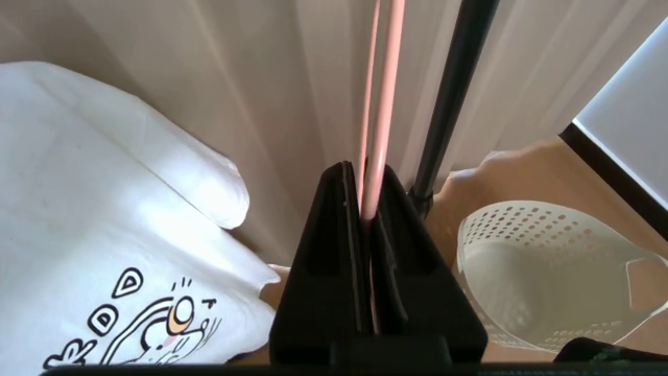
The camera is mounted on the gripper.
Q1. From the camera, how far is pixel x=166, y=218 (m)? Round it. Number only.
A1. 0.43

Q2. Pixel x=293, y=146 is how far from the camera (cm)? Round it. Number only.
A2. 71

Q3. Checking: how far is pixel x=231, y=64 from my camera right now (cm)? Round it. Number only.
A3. 49

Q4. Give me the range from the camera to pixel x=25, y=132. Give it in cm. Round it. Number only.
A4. 29

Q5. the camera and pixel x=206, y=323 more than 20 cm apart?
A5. yes

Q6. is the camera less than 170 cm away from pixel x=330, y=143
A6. yes

